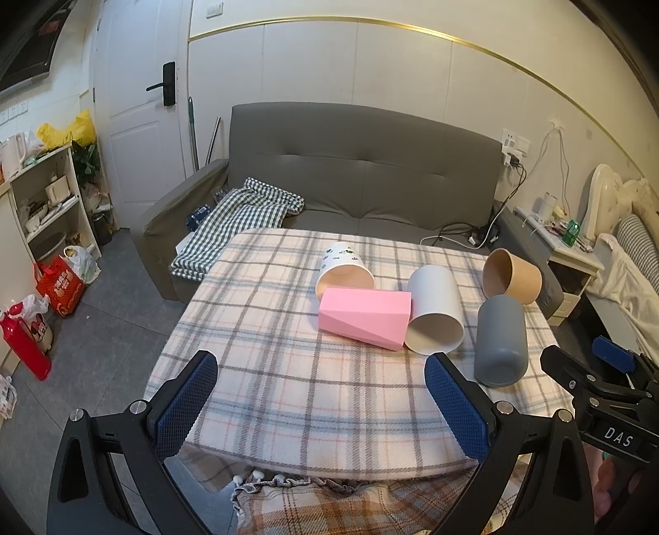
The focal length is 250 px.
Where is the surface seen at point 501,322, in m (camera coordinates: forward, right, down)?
(0.236, 0.210, 0.047)

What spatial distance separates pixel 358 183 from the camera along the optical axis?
0.929m

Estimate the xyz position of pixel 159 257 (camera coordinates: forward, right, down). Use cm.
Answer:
(70.5, -52.3, -8.0)

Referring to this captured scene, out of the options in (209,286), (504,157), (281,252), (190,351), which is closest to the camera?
(190,351)

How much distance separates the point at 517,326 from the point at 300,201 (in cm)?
88.7

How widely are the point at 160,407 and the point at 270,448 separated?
16.4 cm

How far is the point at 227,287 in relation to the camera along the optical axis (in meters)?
0.343

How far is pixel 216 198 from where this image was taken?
94.8 cm

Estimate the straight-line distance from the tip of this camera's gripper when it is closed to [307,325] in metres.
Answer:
0.173

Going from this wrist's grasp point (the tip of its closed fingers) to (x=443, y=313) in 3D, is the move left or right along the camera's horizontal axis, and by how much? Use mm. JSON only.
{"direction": "right", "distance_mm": 126}

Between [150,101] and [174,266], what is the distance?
106.2cm

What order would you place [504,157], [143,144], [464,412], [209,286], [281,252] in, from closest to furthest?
[464,412]
[209,286]
[281,252]
[504,157]
[143,144]

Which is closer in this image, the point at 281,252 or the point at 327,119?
the point at 281,252

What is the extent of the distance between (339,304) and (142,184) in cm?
160.6

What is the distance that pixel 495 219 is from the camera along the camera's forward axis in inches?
33.44

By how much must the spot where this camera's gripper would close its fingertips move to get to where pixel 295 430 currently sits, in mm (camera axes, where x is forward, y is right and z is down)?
(72, -22, 101)

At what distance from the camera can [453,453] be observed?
179mm

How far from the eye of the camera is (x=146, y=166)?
113.2 centimetres

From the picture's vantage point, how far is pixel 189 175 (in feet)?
3.772

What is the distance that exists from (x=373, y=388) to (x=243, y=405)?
0.132m

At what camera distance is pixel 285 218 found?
929 mm

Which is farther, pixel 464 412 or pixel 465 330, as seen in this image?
pixel 465 330

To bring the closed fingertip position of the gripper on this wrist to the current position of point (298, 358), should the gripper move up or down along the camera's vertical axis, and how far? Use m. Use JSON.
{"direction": "down", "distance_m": 0.048}

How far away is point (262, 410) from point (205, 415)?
0.058m

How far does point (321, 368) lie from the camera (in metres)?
0.258

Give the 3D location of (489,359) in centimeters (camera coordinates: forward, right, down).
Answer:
(21.8, 18.1, 8.4)

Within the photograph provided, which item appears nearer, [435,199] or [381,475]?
[381,475]
